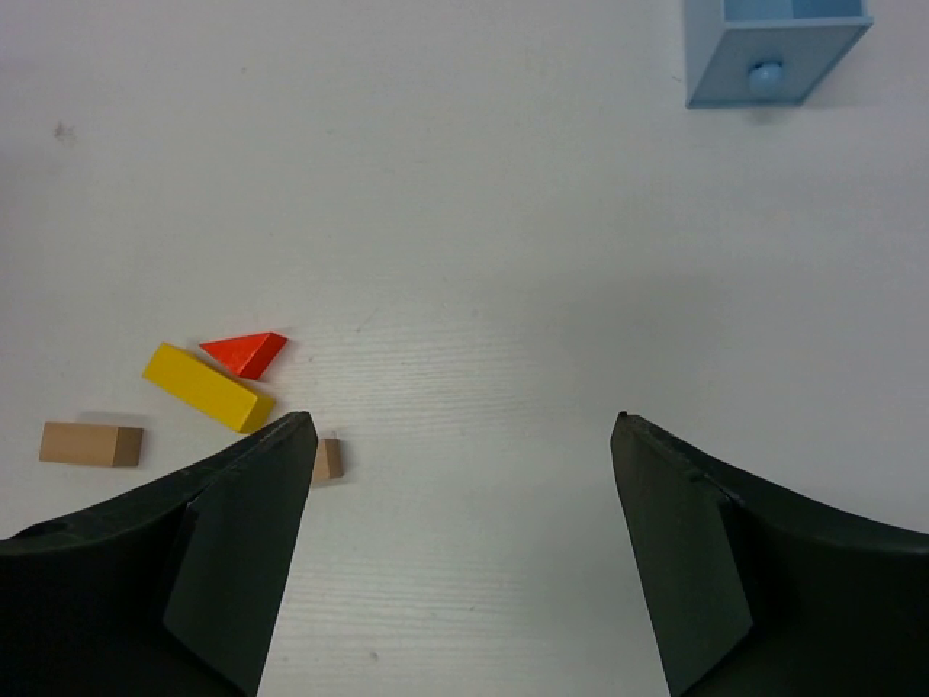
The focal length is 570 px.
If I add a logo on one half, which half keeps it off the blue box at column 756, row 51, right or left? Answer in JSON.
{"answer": "left"}
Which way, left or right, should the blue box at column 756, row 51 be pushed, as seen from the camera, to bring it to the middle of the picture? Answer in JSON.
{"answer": "left"}
